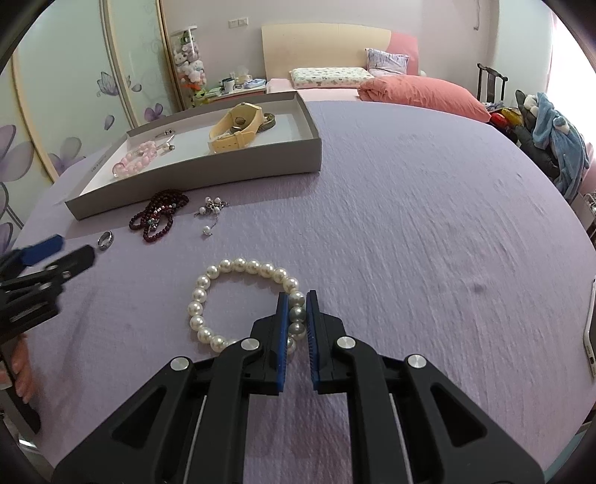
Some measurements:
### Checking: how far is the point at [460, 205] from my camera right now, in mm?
Around 176 millimeters.

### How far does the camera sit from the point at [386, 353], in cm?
Around 10.7 centimeters.

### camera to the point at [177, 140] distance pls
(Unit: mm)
I'd say 301 millimeters.

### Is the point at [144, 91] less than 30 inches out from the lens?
Nope.

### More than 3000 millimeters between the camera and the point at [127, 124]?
Nope.

